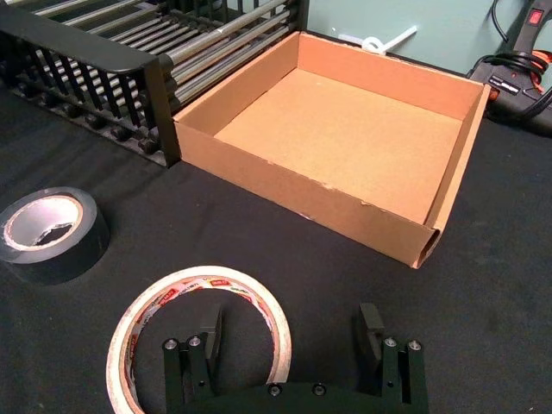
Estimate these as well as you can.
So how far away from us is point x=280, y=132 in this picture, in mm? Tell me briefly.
The range from the camera to point x=280, y=132 is 307 millimeters.
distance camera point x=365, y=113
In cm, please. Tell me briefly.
In camera coordinates, point x=365, y=113 has a depth of 33.3 centimeters.
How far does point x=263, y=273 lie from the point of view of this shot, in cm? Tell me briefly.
The camera is separated from point x=263, y=273 by 21.1 centimeters.
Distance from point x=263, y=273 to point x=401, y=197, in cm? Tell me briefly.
The distance of point x=401, y=197 from point x=263, y=273 is about 12.3 centimeters.
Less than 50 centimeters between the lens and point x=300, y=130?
yep
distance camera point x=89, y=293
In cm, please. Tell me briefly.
Measured from the camera, point x=89, y=293 is 19.8 centimeters away.
